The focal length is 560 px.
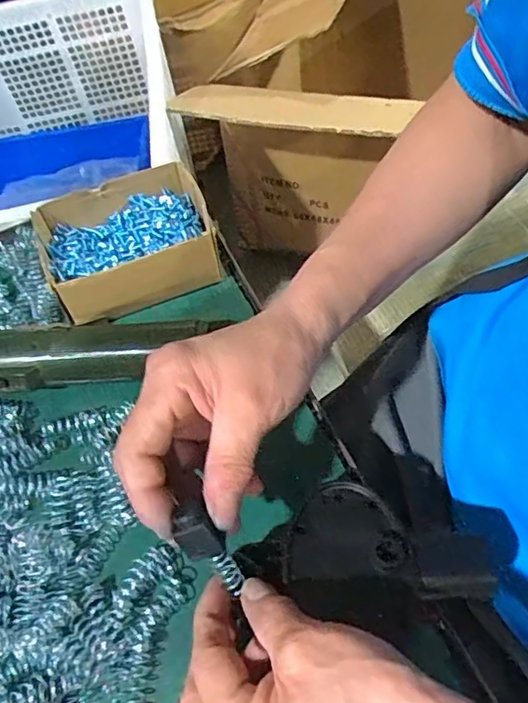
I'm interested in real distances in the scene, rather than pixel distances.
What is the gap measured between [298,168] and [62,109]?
55.4cm

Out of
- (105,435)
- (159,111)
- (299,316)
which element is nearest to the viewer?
(299,316)

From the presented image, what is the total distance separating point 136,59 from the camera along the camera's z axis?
1.166m

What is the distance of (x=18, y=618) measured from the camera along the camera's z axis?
0.312 meters

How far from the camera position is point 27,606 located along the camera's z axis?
317mm

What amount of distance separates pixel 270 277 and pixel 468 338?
87.4 cm

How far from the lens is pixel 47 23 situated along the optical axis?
1114mm

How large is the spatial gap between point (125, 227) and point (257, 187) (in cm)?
75.0

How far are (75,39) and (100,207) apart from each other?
876 mm

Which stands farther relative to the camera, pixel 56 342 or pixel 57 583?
pixel 56 342

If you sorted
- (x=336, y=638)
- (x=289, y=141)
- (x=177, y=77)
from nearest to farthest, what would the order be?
(x=336, y=638), (x=289, y=141), (x=177, y=77)

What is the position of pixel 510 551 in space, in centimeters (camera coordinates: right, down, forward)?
(14.6, 11.9, 33.3)

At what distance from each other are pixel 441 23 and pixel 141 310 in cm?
122.4

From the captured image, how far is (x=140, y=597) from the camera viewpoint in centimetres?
31.6

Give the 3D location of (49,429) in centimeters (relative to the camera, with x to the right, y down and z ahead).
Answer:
(-14.9, 5.4, 39.0)

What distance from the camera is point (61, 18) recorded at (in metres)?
1.103

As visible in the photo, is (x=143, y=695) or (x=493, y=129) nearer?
(x=143, y=695)

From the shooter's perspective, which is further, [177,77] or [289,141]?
[177,77]

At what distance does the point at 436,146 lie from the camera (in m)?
0.325

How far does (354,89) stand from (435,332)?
146.2 centimetres

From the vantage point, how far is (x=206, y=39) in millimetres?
1342

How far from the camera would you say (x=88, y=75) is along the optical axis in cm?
119.4

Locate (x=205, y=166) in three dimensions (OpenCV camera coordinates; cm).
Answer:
(-16.2, -51.5, 156.3)
